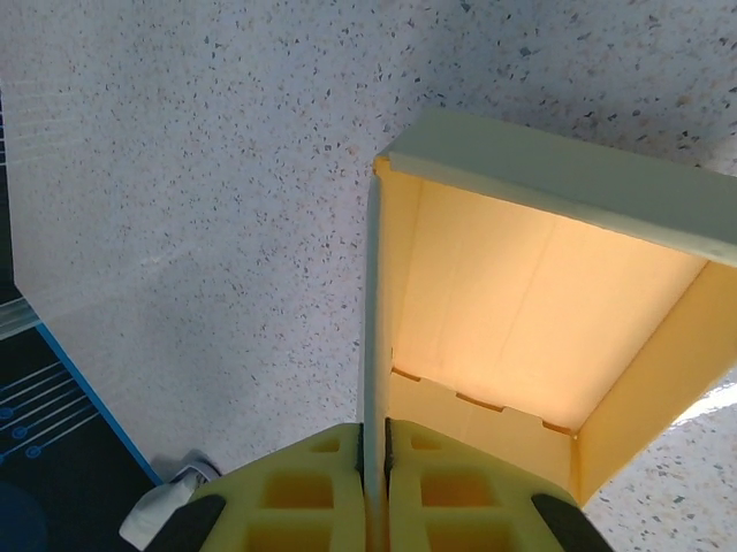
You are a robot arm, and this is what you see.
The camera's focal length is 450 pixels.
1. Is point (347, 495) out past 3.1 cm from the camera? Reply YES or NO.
YES.
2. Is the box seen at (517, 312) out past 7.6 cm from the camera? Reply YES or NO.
YES.
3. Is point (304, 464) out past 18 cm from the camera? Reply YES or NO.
NO.
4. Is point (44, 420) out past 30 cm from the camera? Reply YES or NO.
YES.
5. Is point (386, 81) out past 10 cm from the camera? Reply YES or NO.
YES.
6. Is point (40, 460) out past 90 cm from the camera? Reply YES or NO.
NO.
